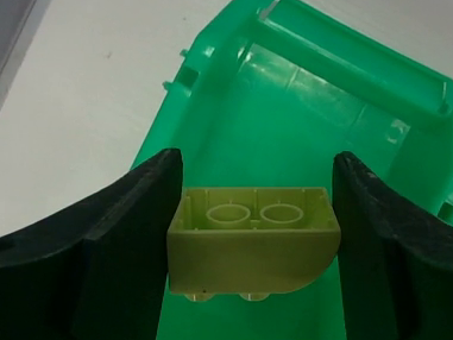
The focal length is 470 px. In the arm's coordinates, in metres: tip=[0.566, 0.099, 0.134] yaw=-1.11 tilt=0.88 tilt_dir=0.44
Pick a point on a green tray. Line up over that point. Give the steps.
Green tray: pixel (277, 89)
Where the gripper would land: (258, 139)
Gap right in the image ≈ 0.010 m
Gap up in the image ≈ 0.026 m
Image right, in the arm's axes = (cos(yaw), sin(yaw)) = (cos(-1.11), sin(-1.11)) = (0.445, -0.896)
Image up, in the arm's axes = (-sin(yaw), cos(yaw)) = (0.896, 0.445)
Move = gap right · image right + gap up · image up = 0.010 · (0.445, -0.896) + 0.026 · (0.896, 0.445) = (0.028, 0.003) m
Target = tip + move = (0.566, 0.099) + (0.028, 0.003) = (0.594, 0.102) m
Distance to move = √(0.028² + 0.003²) = 0.028 m
Lined up before the move (within 0.02 m)? 0.028 ≥ 0.02, so no
